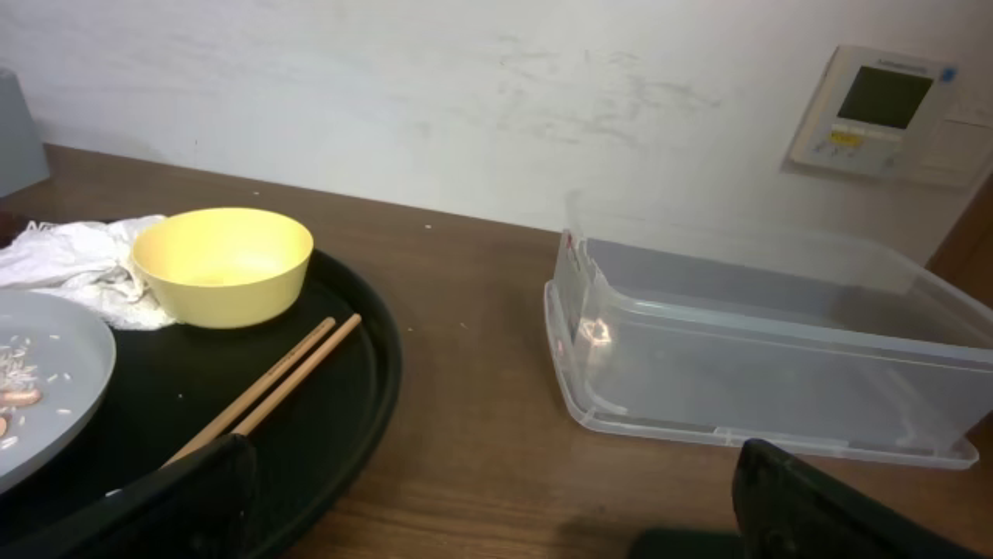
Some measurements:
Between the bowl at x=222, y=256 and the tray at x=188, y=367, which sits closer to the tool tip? tray
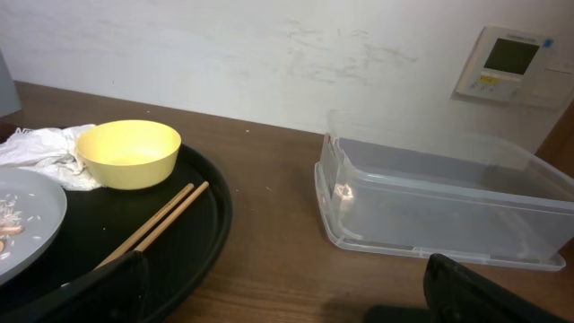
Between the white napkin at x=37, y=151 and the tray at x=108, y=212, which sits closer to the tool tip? tray
